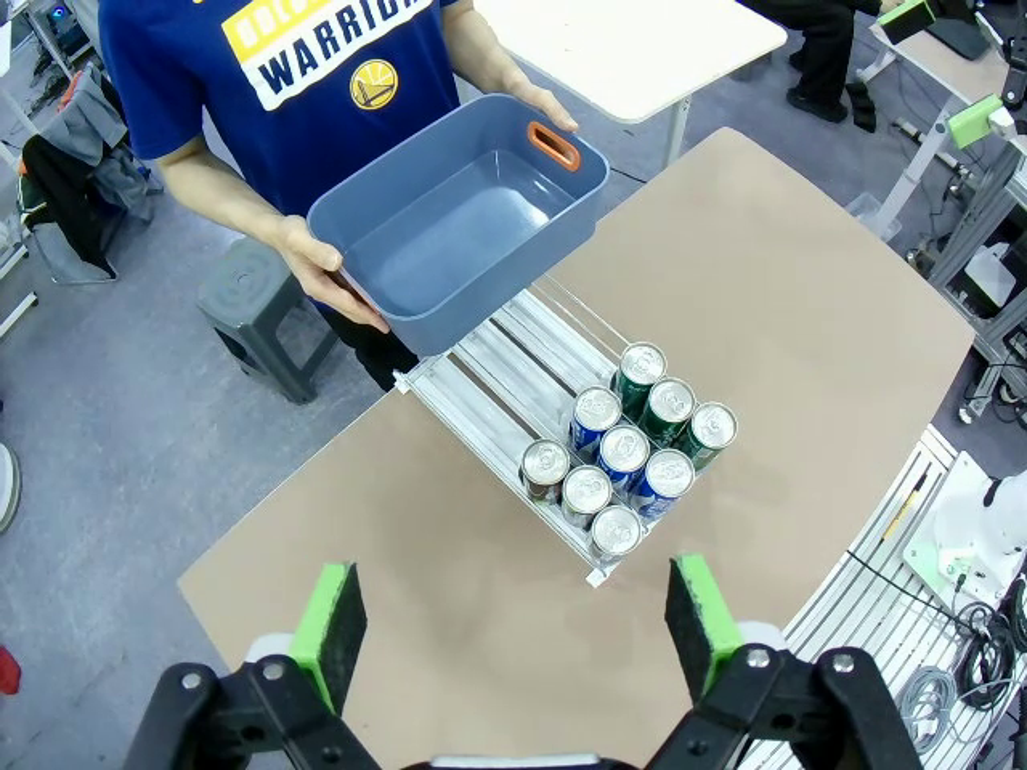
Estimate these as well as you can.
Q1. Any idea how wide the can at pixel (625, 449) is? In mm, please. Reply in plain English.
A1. Maybe 52 millimeters.

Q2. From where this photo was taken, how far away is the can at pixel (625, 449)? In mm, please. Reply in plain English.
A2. 591 millimeters or so.

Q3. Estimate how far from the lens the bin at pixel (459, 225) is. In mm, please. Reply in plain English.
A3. It's roughly 642 millimeters from the lens.

